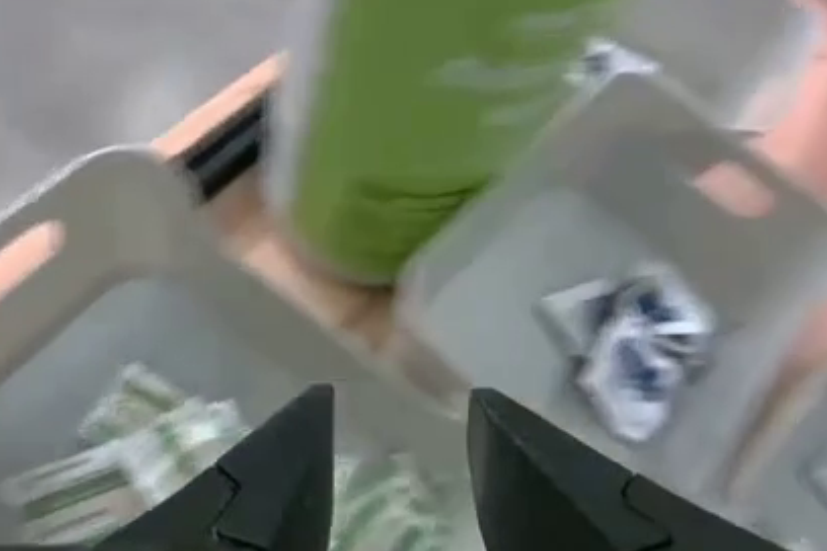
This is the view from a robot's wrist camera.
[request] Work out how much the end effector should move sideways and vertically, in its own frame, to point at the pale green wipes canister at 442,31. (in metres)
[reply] Shift 0.016 m to the right and 0.067 m up.
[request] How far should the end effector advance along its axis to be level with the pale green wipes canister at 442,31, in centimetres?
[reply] Estimated 10.6 cm.
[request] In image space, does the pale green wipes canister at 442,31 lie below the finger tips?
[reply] No.
